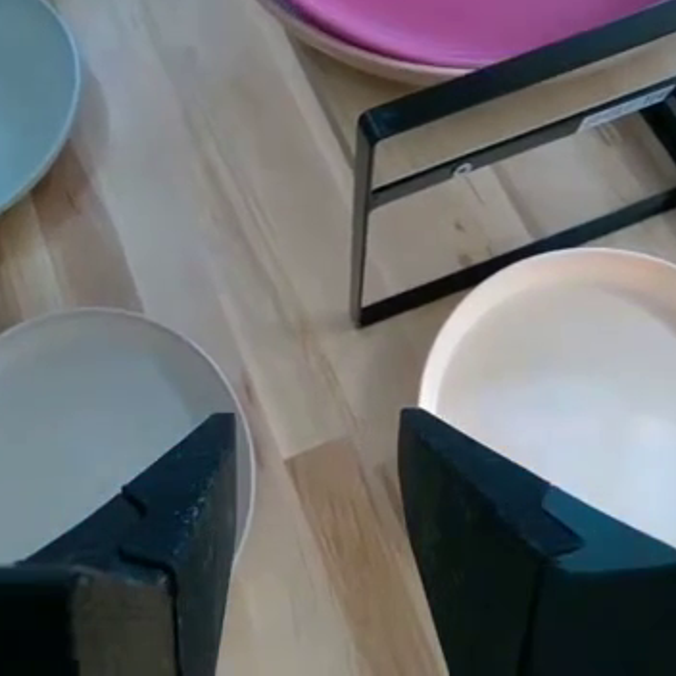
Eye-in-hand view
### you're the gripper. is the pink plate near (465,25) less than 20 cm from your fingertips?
nope

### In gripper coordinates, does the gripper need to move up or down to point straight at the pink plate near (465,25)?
up

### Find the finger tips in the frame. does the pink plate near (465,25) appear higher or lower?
higher

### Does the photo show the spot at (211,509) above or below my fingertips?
below

